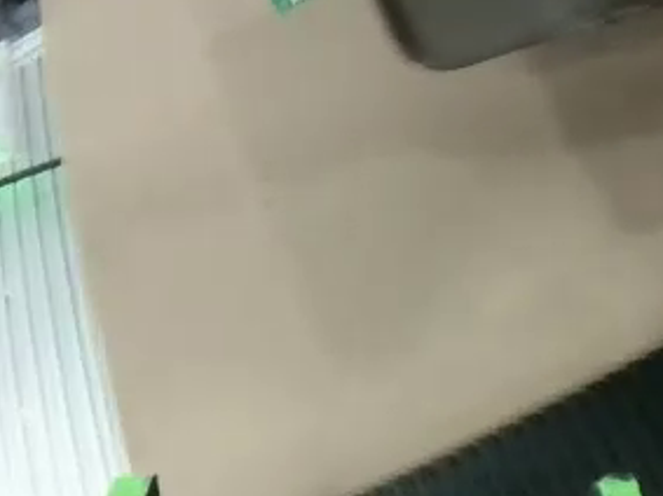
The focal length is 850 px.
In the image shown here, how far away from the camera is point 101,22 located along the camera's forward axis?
889mm

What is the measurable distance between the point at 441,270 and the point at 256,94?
0.259 metres

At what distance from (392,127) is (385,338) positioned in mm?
187

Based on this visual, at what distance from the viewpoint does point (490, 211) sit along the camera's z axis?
62.7cm

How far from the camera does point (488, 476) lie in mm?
518

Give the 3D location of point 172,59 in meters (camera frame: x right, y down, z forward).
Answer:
(-0.161, -0.190, 0.822)

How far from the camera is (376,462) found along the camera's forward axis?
1.863 ft

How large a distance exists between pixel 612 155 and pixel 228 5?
0.424 meters

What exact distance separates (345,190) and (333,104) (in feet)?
0.304

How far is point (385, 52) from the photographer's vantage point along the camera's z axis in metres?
0.736

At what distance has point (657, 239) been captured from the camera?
57.2cm

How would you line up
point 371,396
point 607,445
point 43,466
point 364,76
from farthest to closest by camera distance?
point 43,466, point 364,76, point 371,396, point 607,445

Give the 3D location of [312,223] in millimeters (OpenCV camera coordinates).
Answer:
(-15, -20, 675)

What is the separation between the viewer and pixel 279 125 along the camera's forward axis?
0.735 meters

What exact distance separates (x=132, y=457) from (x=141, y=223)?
213mm

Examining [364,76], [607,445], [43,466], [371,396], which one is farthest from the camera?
[43,466]

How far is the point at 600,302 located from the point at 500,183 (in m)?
0.127

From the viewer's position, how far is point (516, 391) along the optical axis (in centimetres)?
55.8

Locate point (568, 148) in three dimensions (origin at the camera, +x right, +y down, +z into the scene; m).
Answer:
(0.183, -0.078, 0.630)

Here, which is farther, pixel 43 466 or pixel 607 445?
pixel 43 466

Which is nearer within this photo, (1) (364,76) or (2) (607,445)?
(2) (607,445)

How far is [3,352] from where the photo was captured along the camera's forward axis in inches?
35.51

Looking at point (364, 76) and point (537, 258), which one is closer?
point (537, 258)
